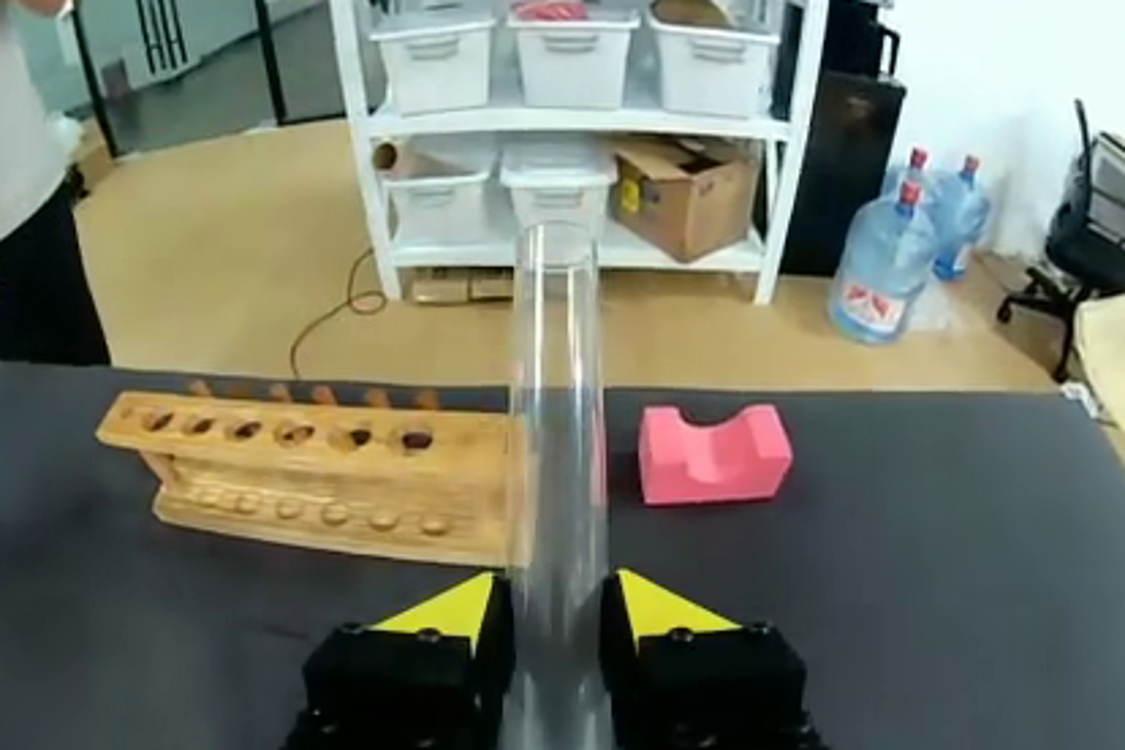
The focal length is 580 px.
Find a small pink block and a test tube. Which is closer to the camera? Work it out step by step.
Small pink block: pixel (740, 457), depth ≈ 31.1 cm
Test tube: pixel (552, 721), depth ≈ 9.7 cm
Compare the depths: 9.7 < 31.1
Answer: test tube
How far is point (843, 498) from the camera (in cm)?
32.5
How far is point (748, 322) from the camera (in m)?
1.629
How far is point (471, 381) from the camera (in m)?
1.473
